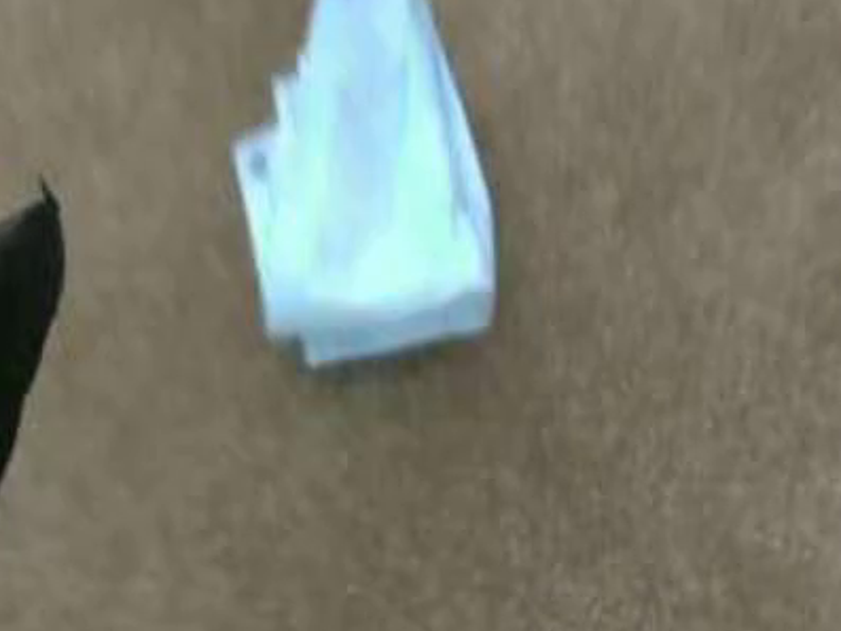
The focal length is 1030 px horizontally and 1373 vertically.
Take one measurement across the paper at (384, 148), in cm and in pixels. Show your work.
Real size ≈ 7.7 cm
Edge pixels: (236, 176), (471, 132)
Size in the image = √((471 - 236)² + (176 - 132)²) = 239 px
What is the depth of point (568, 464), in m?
0.292
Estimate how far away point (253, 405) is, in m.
0.307
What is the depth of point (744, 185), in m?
0.322
